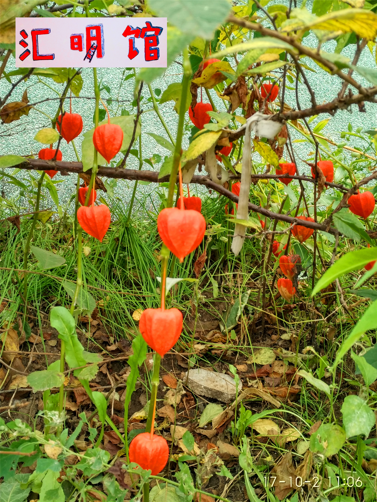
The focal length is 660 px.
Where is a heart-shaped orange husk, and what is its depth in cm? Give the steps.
Pixel: (181, 230)
Edge pixels: (167, 207), (193, 250)
Size in the image = √((193 − 167)² + (250 − 207)²) = 50 px
True size ≈ 4.8 cm
Depth = focal length × true size ÷ size in the image = 660 × 4.8 ÷ 50 = 63.4 cm
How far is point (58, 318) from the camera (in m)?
0.835
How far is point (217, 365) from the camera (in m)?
1.192
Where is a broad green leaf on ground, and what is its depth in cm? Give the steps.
Pixel: (134, 368)
Edge pixels: (125, 419), (141, 336)
Size in the image = √((141 − 125)² + (419 − 336)²) = 85 px
True size ≈ 10.8 cm
Depth = focal length × true size ÷ size in the image = 660 × 10.8 ÷ 85 = 83.9 cm
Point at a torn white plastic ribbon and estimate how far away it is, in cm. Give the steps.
Pixel: (243, 197)
Edge pixels: (233, 252), (261, 113)
Size in the image = √((261 − 233)² + (252 − 113)²) = 142 px
True size ≈ 17.0 cm
Depth = focal length × true size ÷ size in the image = 660 × 17.0 ÷ 142 = 79.0 cm
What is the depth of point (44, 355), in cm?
117.4
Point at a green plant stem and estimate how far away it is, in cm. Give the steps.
Pixel: (179, 128)
Edge pixels: (170, 206), (187, 49)
Size in the image = √((187 − 170)² + (206 − 49)²) = 158 px
True size ≈ 15.8 cm
Depth = focal length × true size ÷ size in the image = 660 × 15.8 ÷ 158 = 66.0 cm
